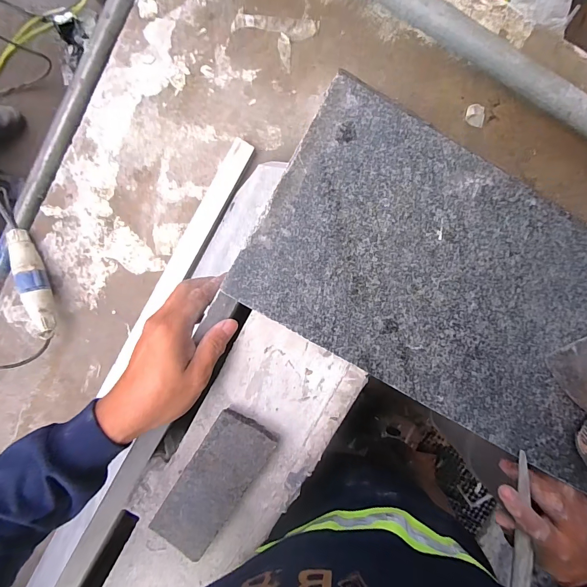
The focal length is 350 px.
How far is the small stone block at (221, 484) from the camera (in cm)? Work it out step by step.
Opposite edges: (254, 420), (171, 544)
Actual size ≈ 14.6 cm
Size in pixels = √((254 − 171)² + (544 − 420)²) = 149 px
Distance = focal length × actual size / size in pixels = 350 × 14.6 / 149 = 34.3 cm
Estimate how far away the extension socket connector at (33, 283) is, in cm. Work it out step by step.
Opposite edges: (15, 228), (48, 338)
Actual size ≈ 22.0 cm
Size in pixels = √((48 − 15)² + (338 − 228)²) = 115 px
Distance = focal length × actual size / size in pixels = 350 × 22.0 / 115 = 67.0 cm
